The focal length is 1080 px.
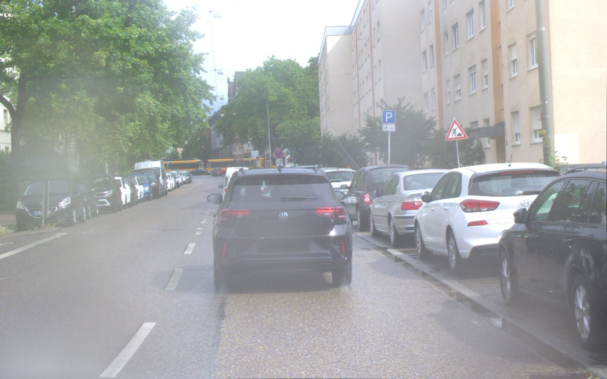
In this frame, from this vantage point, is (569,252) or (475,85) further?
(475,85)

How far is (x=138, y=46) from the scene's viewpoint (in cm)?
4347

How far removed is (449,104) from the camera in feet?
219

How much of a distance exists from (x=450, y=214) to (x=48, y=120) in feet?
153

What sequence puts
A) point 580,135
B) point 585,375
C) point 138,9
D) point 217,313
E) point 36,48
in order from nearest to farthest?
1. point 585,375
2. point 217,313
3. point 580,135
4. point 36,48
5. point 138,9

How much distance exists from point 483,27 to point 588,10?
57.0 ft

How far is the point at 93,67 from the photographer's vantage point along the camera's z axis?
43.9 meters

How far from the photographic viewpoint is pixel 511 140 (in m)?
48.5

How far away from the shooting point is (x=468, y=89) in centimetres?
6007

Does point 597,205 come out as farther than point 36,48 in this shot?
No

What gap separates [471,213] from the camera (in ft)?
46.7

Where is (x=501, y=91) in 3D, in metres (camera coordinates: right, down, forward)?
(9.03, -4.21, 48.81)

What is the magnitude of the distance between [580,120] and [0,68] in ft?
77.0

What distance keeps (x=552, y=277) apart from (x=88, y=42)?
38.8 m

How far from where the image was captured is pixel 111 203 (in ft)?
138

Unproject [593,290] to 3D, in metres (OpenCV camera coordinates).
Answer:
(2.24, 0.80, 8.30)

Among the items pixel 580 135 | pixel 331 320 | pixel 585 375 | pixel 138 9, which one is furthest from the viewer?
pixel 138 9

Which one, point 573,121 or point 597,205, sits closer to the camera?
point 597,205

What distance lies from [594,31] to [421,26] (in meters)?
37.8

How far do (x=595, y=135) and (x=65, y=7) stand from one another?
76.0 feet

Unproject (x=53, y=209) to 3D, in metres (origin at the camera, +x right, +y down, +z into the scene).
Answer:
(-7.20, 0.69, 31.41)

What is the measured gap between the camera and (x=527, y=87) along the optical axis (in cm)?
4355

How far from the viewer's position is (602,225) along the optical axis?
8.18 metres
